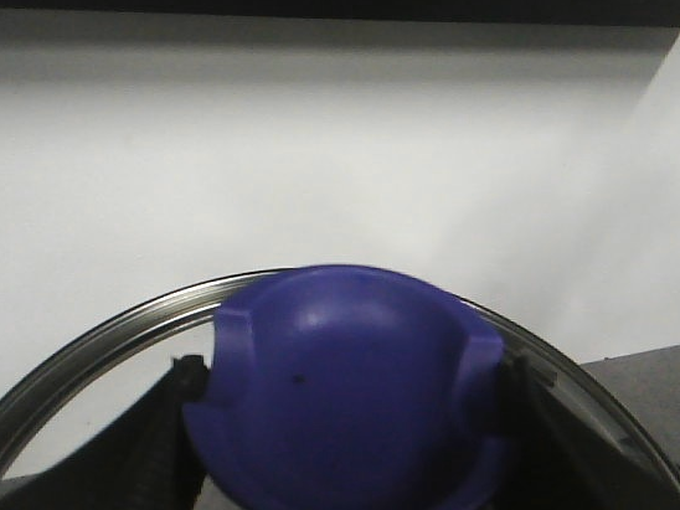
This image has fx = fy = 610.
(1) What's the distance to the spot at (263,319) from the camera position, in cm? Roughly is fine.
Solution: about 12 cm
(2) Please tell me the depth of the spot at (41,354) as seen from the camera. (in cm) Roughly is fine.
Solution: about 38 cm
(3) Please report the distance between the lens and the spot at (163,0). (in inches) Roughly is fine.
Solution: about 10 in
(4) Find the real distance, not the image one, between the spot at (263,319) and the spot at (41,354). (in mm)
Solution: about 313 mm
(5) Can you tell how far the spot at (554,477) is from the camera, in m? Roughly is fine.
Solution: about 0.09 m
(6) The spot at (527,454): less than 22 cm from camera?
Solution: yes
